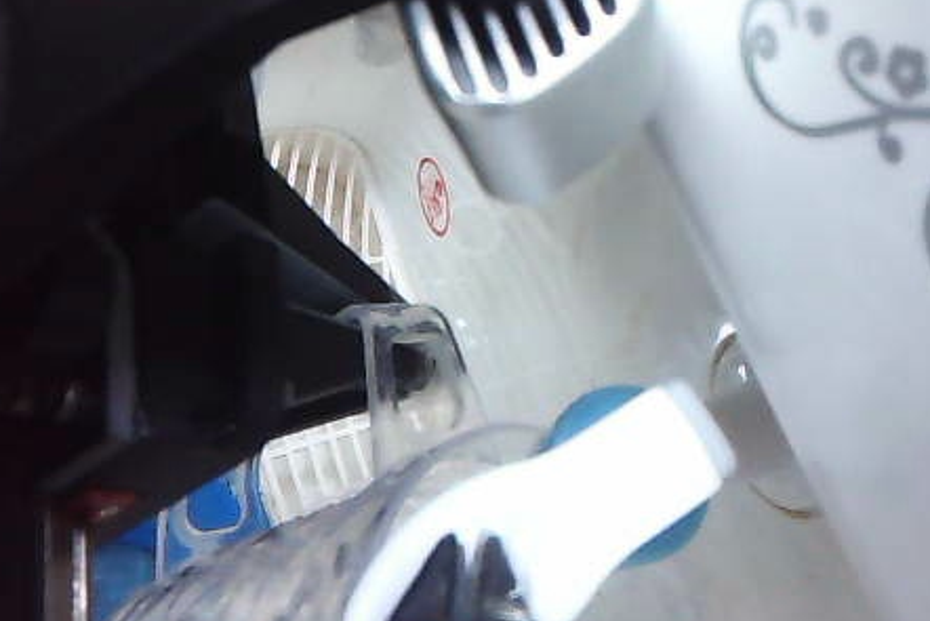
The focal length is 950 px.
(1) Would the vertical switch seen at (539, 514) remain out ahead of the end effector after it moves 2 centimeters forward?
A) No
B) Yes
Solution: A
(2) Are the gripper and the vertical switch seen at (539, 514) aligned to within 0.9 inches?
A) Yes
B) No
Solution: A
